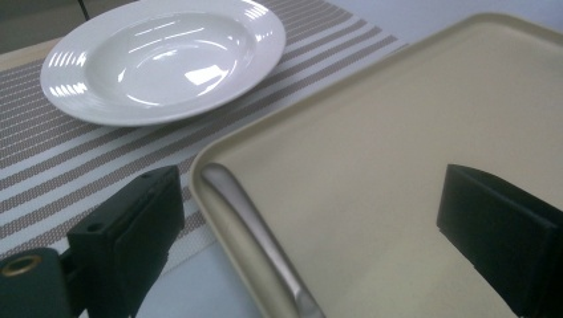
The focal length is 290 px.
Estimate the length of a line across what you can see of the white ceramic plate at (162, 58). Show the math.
Actual size ~ 20.2 cm
Opposite edges: (44, 62), (276, 62)
Size in the image = 276 - 44 = 232 px
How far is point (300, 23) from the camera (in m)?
0.338
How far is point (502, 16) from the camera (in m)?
0.315
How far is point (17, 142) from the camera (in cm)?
23.5
